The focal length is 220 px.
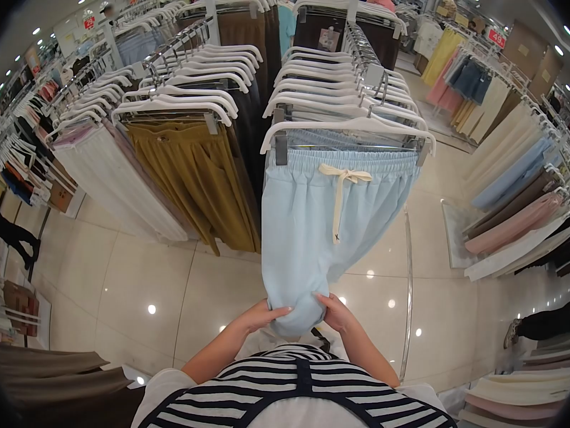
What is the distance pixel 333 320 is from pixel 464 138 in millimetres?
2851

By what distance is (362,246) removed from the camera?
2.357 feet

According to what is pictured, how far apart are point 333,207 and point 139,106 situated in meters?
0.498

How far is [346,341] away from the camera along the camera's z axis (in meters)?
0.424

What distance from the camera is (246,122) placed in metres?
0.581

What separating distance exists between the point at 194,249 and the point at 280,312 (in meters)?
1.163

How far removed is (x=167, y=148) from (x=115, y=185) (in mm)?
477

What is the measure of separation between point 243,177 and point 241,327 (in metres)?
0.414

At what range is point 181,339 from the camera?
1.168 m

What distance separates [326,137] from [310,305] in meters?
0.371

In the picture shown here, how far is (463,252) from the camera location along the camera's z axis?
4.528ft

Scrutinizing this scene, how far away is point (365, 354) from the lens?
382 millimetres

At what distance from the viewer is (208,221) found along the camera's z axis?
88.3cm

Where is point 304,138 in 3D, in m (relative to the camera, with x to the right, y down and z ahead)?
(0.042, -0.166, 0.459)

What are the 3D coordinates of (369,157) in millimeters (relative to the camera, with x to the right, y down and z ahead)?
(162, -108, 389)

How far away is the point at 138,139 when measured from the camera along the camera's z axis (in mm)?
482

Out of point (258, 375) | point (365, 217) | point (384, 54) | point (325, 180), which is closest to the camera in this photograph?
point (258, 375)

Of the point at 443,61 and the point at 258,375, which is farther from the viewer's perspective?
the point at 443,61

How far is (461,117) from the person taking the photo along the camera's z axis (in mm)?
1638

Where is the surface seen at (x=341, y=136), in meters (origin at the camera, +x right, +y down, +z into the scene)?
(0.123, -0.169, 0.445)

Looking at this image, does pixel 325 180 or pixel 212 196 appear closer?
pixel 325 180

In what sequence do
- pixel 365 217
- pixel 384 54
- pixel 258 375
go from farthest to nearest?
pixel 384 54
pixel 365 217
pixel 258 375
